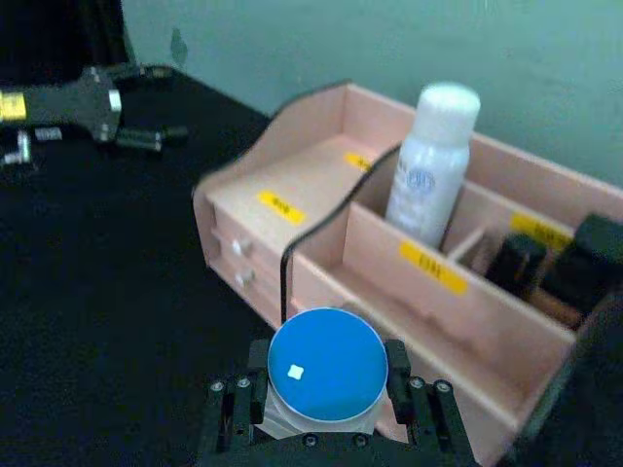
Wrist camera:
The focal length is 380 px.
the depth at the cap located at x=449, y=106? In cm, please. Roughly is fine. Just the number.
22
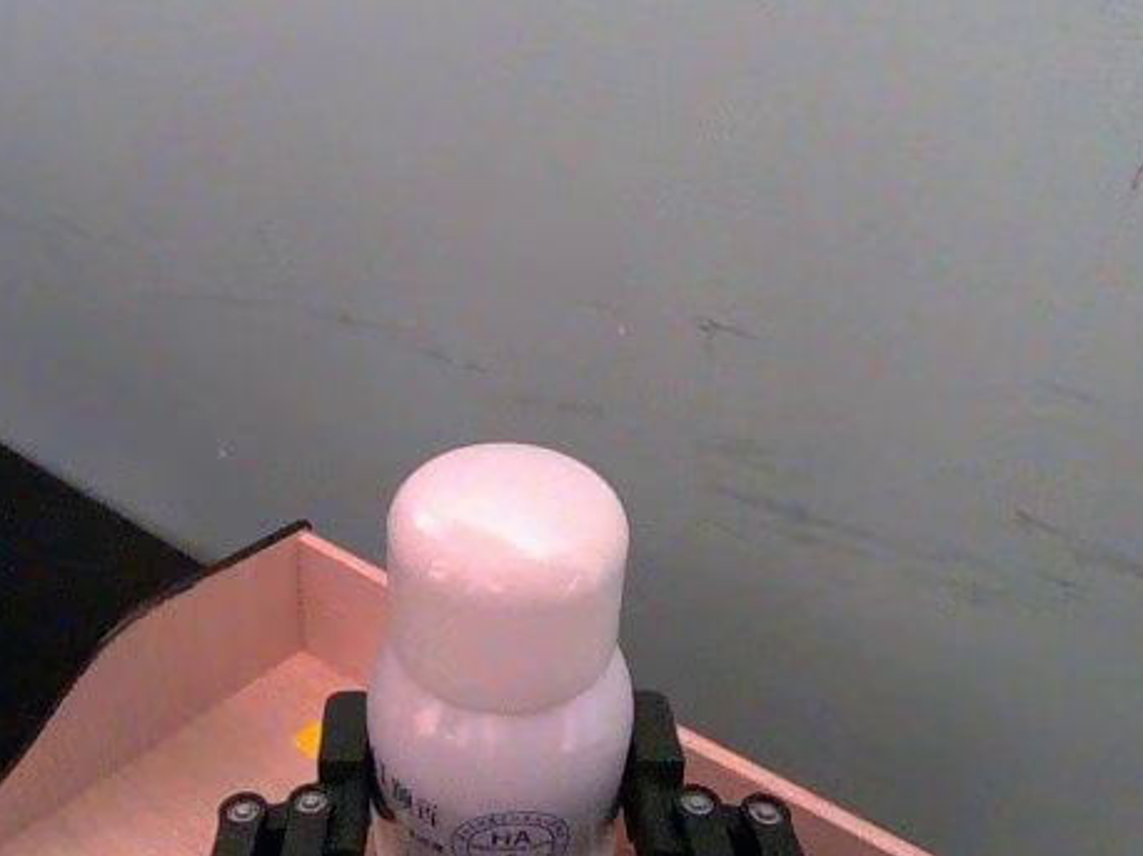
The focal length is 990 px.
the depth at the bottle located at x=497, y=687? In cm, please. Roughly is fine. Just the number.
13
